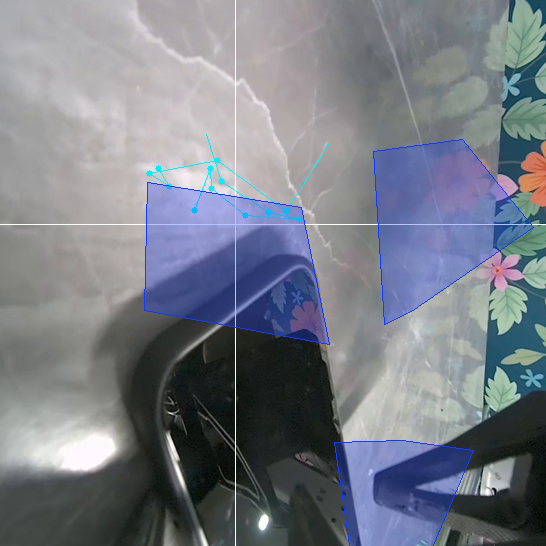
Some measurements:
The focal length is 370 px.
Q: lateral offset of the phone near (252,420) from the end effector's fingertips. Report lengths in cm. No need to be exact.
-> Right by 1 centimeter.
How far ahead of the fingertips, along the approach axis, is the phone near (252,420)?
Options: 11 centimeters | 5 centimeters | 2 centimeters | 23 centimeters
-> 2 centimeters
